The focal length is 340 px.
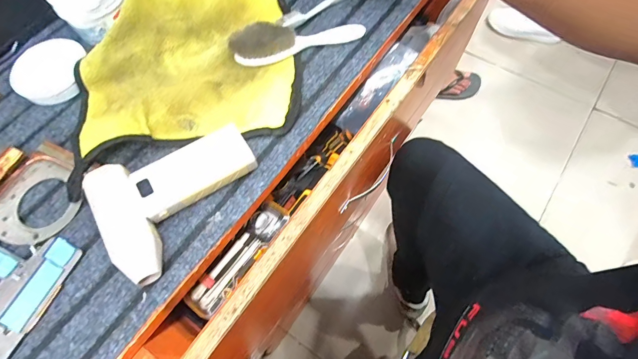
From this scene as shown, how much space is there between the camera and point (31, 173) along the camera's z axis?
1.103 ft

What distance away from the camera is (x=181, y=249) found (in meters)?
0.300

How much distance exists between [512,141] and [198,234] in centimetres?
125.9

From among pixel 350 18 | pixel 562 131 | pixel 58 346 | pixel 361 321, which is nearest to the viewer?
pixel 58 346

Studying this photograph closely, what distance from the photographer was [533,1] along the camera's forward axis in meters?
0.323

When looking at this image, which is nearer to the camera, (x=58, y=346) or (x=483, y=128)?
(x=58, y=346)

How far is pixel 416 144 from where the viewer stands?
0.655 m

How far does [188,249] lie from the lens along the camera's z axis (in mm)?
300

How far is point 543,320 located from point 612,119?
127.1 centimetres

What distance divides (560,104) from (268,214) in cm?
129.2

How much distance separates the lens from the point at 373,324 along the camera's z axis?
0.974 m

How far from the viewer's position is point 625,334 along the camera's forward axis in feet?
0.839

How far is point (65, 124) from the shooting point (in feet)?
1.176

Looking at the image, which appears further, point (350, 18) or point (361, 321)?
point (361, 321)

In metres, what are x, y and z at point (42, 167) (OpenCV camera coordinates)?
(-0.274, -0.011, 0.337)

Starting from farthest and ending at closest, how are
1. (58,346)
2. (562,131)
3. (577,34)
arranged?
(562,131) → (577,34) → (58,346)

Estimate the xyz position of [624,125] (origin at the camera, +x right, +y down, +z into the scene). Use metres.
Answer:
(1.058, -0.186, 1.181)

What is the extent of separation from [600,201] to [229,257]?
4.113ft

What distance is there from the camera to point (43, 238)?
0.305 m

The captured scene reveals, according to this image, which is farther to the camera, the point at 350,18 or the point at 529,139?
the point at 529,139

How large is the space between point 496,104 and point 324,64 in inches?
44.98

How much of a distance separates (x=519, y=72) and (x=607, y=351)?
51.07 inches

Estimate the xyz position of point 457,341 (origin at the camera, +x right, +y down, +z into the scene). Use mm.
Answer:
(147, 171, 360)
